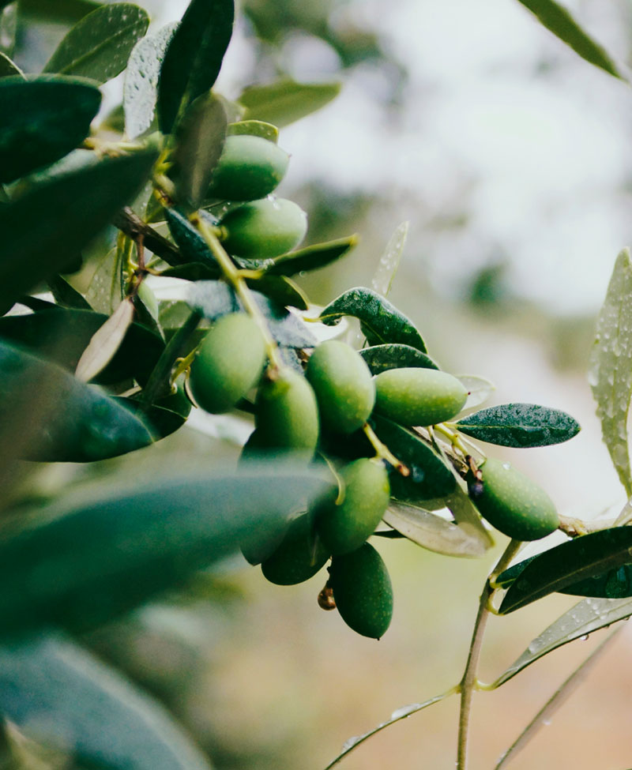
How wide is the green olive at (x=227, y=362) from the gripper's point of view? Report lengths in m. 0.014
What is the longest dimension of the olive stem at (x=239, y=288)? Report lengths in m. 0.039
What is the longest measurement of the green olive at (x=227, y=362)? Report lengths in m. 0.022
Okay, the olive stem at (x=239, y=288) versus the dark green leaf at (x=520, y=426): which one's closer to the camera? olive stem
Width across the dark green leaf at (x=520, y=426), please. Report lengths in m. 0.011
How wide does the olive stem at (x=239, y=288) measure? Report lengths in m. 0.003
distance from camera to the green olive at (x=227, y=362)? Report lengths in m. 0.194
